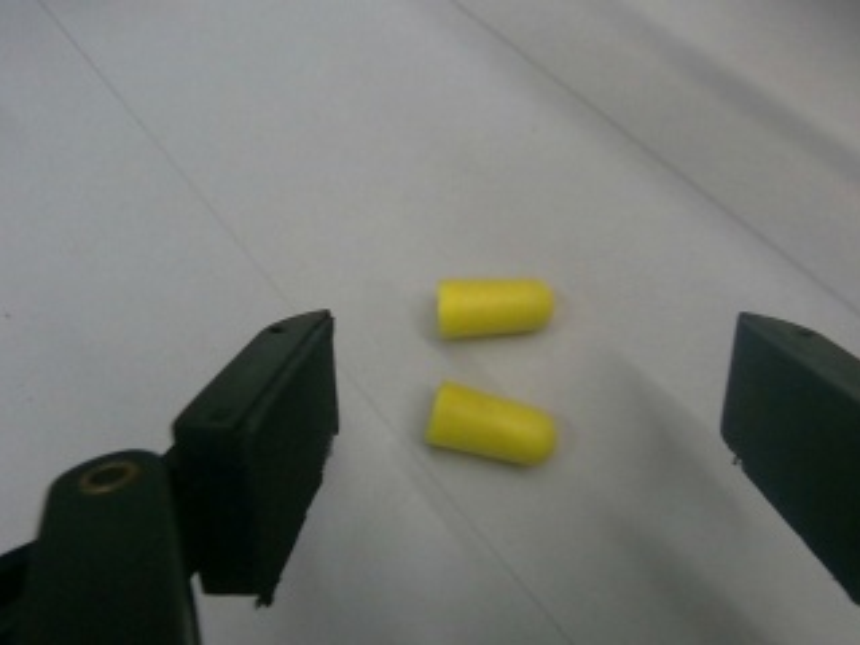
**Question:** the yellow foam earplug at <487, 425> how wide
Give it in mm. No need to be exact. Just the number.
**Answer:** 11

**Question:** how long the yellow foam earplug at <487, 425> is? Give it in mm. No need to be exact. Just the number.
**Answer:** 23

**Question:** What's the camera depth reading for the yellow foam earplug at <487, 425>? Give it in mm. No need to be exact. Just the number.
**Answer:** 110

